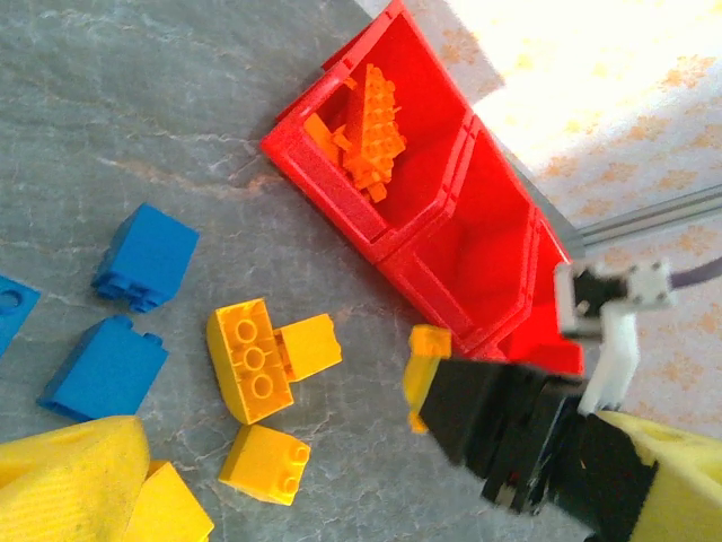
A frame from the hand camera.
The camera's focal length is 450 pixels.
Would the small yellow block seen at [264, 465] go between two walls 8 centimetres apart?
yes
